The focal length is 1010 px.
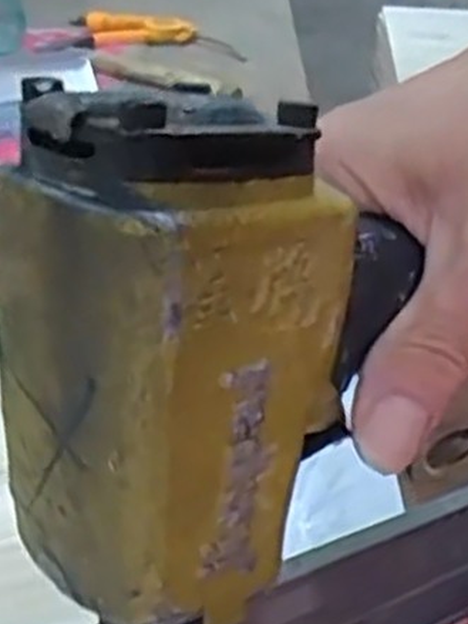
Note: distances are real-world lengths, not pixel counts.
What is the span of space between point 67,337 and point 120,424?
1.9cm

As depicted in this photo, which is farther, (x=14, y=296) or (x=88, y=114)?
(x=14, y=296)

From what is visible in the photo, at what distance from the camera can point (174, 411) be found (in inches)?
7.30

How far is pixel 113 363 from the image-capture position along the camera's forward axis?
0.182 metres

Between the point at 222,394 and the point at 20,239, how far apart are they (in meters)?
0.049

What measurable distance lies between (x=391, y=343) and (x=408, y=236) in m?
0.027

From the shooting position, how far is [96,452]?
0.627ft

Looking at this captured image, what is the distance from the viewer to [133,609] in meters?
0.199

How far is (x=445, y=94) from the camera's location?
24.2 cm

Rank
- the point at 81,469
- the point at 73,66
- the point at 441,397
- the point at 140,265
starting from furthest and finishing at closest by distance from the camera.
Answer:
the point at 73,66, the point at 441,397, the point at 81,469, the point at 140,265

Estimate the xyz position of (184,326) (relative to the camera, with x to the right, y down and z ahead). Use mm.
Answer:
(-9, 2, 182)

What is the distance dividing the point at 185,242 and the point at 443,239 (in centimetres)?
8.3

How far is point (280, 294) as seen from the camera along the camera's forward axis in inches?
7.63

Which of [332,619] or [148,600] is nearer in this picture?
[148,600]

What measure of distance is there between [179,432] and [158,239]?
3.7 cm

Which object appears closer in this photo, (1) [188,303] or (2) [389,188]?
(1) [188,303]

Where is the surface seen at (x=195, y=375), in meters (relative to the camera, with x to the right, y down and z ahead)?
(-0.007, 0.012, 0.186)

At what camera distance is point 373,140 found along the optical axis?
0.240 metres

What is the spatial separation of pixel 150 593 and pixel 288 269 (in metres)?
0.068

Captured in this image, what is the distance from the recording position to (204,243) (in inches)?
7.04

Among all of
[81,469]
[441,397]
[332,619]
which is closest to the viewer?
[81,469]

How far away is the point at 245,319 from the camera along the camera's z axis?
0.624 feet

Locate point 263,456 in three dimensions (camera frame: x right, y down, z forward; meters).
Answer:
(0.006, 0.029, 0.203)
